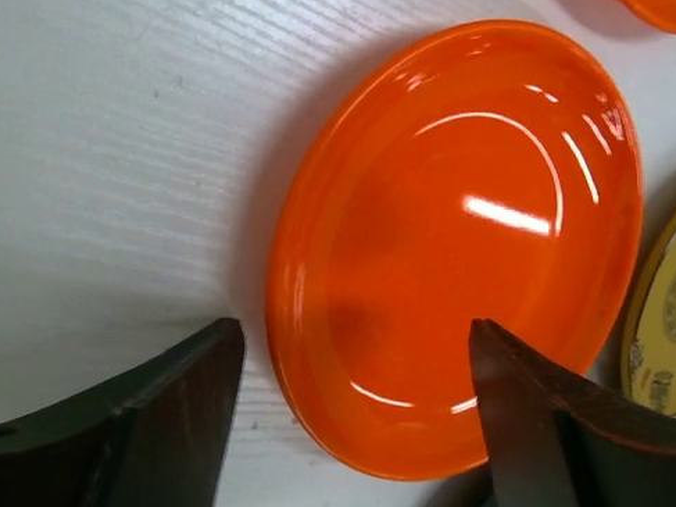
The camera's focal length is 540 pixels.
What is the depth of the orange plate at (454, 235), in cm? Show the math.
Actual span ≈ 14.5 cm
Edges: (285, 397), (619, 94)
Apparent span = √((619 − 285)² + (397 − 94)²) = 451 px
Depth = focal length × actual span / apparent span = 540 × 14.5 / 451 = 17.4 cm
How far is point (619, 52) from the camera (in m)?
0.198
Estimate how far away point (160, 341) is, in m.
0.142
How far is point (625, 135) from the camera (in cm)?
18.9
